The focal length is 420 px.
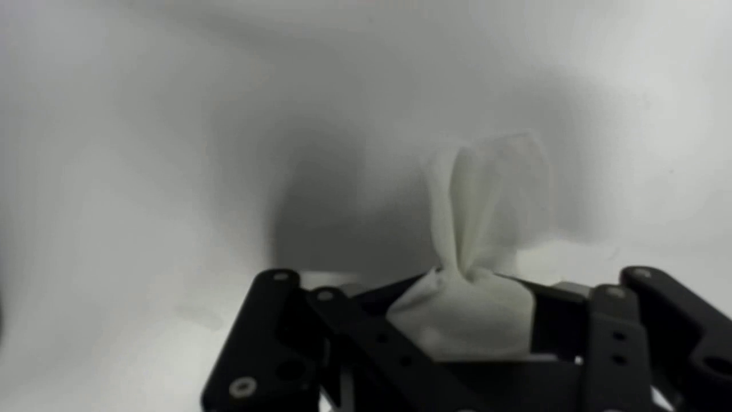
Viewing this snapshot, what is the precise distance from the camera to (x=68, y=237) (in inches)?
5.42

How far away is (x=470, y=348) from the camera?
0.296 ft

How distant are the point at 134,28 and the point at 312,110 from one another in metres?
0.057

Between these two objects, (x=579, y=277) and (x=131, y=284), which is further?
(x=579, y=277)

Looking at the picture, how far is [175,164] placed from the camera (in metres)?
0.137

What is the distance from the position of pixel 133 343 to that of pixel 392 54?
0.137 m

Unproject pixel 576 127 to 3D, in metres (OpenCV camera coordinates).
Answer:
(0.078, -0.031, 0.158)

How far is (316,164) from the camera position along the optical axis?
0.475ft

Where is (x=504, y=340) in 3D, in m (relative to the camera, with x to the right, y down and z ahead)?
(0.033, 0.032, 0.104)

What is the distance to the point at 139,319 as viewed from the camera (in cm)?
14.9

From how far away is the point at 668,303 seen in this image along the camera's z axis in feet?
0.348

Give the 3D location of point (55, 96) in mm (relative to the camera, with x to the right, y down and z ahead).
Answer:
(-94, -34, 126)

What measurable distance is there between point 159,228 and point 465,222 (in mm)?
104

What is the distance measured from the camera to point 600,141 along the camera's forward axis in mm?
161

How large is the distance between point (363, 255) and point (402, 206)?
0.023 meters

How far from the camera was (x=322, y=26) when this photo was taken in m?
0.133

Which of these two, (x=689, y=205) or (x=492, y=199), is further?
(x=689, y=205)

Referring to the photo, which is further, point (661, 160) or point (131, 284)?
point (661, 160)

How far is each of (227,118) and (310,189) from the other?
36mm

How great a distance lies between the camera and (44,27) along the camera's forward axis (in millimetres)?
120

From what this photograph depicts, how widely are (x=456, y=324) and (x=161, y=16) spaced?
0.395ft
